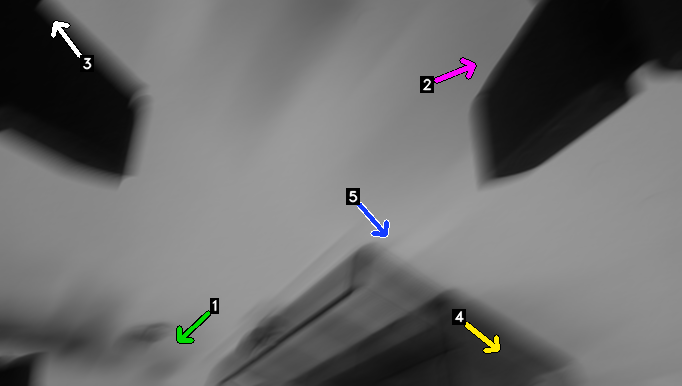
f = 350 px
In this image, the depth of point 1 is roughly 31.4 centimeters.
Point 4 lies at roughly 22.7 centimeters from the camera.
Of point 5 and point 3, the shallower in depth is point 3.
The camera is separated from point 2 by 14.3 centimeters.
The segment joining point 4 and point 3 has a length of 26.3 centimeters.
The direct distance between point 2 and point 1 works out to 32.2 centimeters.
